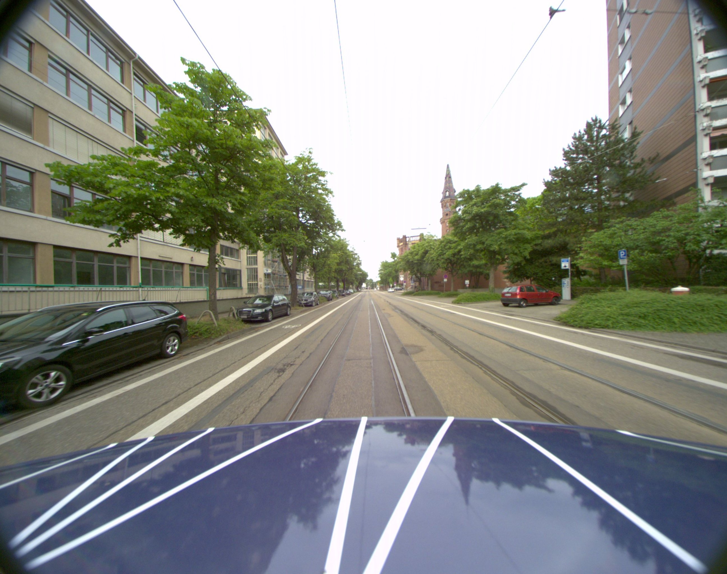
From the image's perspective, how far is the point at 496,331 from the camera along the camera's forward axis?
8792 mm

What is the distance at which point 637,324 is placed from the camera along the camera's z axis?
26.3ft

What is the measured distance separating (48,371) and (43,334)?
1928mm

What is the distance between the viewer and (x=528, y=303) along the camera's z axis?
52.9 ft

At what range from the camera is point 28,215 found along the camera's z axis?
561 inches

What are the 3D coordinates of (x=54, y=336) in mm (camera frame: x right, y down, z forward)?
(-6557, 977, 5400)

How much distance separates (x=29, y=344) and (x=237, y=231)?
7.88 metres

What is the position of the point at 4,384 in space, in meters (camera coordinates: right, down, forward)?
(-4.91, 1.28, 3.48)

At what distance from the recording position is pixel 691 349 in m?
6.00

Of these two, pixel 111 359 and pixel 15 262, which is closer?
pixel 111 359

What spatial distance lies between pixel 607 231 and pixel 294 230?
72.5 feet

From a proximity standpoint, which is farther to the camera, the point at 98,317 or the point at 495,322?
the point at 495,322

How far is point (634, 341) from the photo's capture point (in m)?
7.11

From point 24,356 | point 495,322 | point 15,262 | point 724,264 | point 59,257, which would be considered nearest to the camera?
point 24,356

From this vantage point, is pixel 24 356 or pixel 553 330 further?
pixel 553 330

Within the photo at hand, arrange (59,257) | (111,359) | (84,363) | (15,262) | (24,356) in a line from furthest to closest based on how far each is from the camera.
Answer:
(59,257), (15,262), (111,359), (84,363), (24,356)

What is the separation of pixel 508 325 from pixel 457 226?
16726 millimetres

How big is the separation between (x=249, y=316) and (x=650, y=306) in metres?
15.5

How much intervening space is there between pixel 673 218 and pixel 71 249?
118ft

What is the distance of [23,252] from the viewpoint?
15092mm

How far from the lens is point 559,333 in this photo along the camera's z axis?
8463 mm

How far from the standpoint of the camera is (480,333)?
28.4 feet

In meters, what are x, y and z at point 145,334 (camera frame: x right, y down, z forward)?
(-4.96, 1.01, 5.78)
